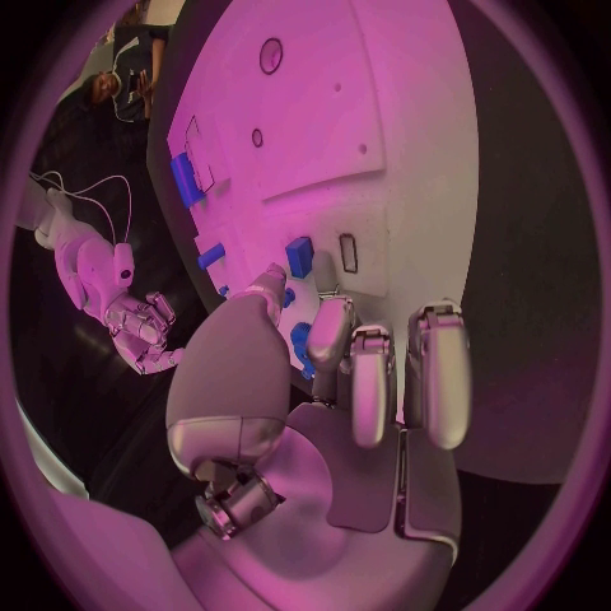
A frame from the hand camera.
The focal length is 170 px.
How wide do my fingers need to spread to hold the blue block in mm? Return JSON.
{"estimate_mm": 20}
What's the camera's distance to the blue block in mm? Return JSON.
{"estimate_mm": 133}
